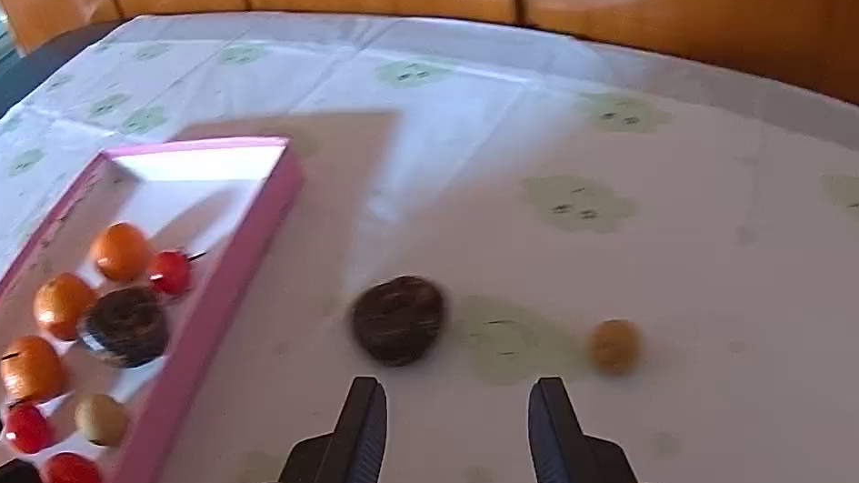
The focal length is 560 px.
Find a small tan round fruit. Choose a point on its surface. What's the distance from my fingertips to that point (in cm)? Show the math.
Where the fingertips would meet: pixel (461, 397), depth ≈ 12.9 cm
Small tan round fruit: pixel (614, 344), depth ≈ 22.6 cm
Forward = object depth − fingertip depth = 22.6 − 12.9 = 9.7 cm
Right of the fingertips ≈ 6.5 cm
Down from the fingertips ≈ 0.6 cm
Total distance = √(forward² + right² + down²) = √(9.7² + 6.5² + 0.6²) = 11.7 cm
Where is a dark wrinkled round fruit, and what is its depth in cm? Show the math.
Pixel: (398, 319)
Edge pixels: (351, 338), (447, 307)
Apparent size = √((447 − 351)² + (338 − 307)²) = 101 px
Actual size ≈ 4.5 cm
Depth = focal length × actual size / apparent size = 560 × 4.5 / 101 = 25.0 cm
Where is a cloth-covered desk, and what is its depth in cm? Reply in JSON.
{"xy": [787, 301], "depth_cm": 24.4}
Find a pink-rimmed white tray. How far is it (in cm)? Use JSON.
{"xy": [233, 260], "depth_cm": 27.7}
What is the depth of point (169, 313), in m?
0.282
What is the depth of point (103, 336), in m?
0.237
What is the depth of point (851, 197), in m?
0.281
